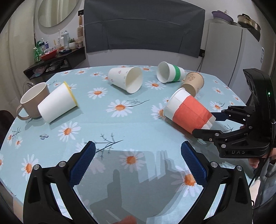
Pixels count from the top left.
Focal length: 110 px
Tell me how long the plain white cup at (x=127, y=79) is, end to end. Measure in mm. Answer in JSON. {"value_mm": 102}
